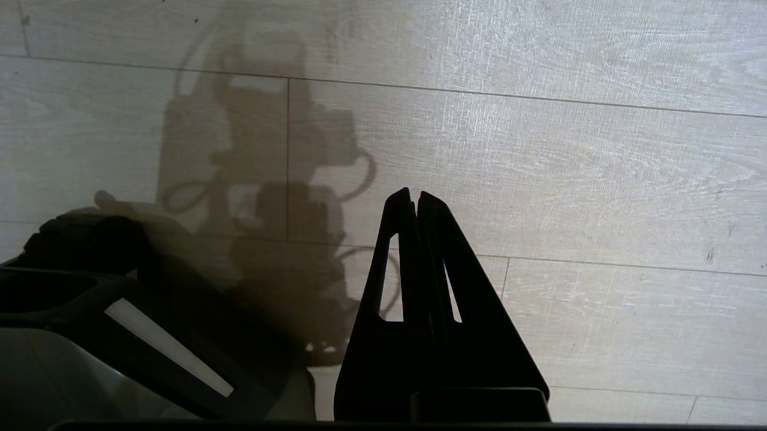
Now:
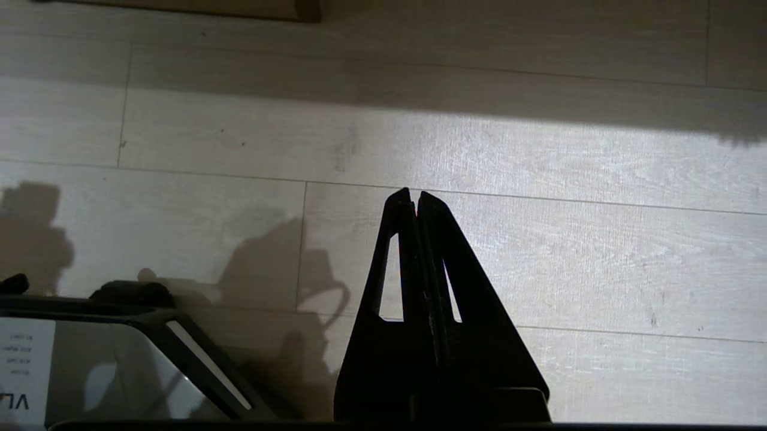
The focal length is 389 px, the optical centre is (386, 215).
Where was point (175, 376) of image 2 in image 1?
[121, 381]
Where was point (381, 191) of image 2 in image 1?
[389, 92]
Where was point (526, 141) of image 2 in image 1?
[599, 18]
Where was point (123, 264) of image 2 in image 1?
[72, 186]
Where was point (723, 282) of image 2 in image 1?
out of view
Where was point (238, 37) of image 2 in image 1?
out of view
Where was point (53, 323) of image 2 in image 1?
out of view
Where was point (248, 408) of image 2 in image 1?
[227, 394]
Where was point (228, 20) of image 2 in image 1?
out of view
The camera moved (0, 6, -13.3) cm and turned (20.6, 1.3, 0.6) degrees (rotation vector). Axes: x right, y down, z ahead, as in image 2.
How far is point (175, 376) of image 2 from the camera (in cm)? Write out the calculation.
In image 1: (121, 381)
Lens distortion: small
Without the rotation = (121, 381) rotated by (-20.6, -1.3, -0.6) degrees = (34, 597)
Shift in y = 597 - 376 = 221 px
Pixels from centre = 597 - 215 = 382 px
Depth = (focal length * move down - pixels from centre * move ahead) / shift = (389 * 6 - 382 * (-13.3)) / 221 = (2334 - (-5080.6)) / 221 = 7414.6 / 221 = 33.6 cm
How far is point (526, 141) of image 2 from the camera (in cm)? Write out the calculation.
In image 1: (599, 18)
Lens distortion: small
Without the rotation = (599, 18) rotated by (-20.6, -1.3, -0.6) degrees = (565, 172)
Shift in x = 565 - 526 = 39 px
Pixels from centre = 565 - 386 = 179 px
Depth = (focal length * move right - pixels from centre * move ahead) / shift = (389 * 0 - 179 * (-13.3)) / 39 = (0 - (-2380.7)) / 39 = 2380.7 / 39 = 61.0 cm
